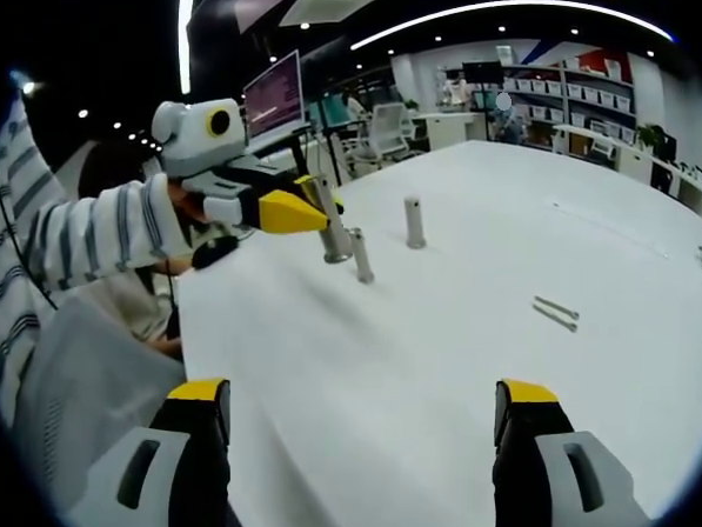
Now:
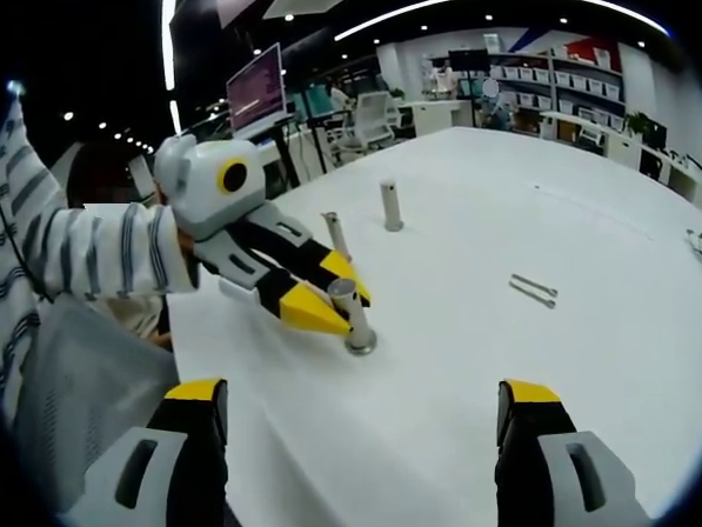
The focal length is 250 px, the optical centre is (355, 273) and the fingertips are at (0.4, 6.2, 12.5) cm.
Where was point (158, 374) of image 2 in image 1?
[165, 380]
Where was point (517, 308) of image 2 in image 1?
[538, 330]
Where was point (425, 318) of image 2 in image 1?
[447, 336]
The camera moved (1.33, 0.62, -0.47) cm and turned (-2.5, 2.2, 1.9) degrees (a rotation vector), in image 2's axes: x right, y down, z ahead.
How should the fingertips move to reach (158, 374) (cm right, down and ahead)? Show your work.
In image 1: (165, 380)
Lens distortion: too large to triangulate
Depth ≈ 19.6 cm
Right of the camera ≈ -22.0 cm
Down from the camera ≈ 11.3 cm
Offset = (right, down, depth) − fingertips = (-22.0, 11.3, 19.6) − (0.4, 6.2, 12.5) = (-22.4, 5.1, 7.1) cm
Between the fingers? no
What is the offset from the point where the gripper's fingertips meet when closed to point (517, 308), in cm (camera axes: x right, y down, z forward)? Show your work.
In image 1: (538, 330)
Lens distortion: too large to triangulate
Depth ≈ 18.7 cm
Right of the camera ≈ 14.4 cm
Down from the camera ≈ 3.1 cm
Offset = (right, down, depth) − fingertips = (14.4, 3.1, 18.7) − (0.4, 6.2, 12.5) = (14.0, -3.1, 6.2) cm
Between the fingers? no
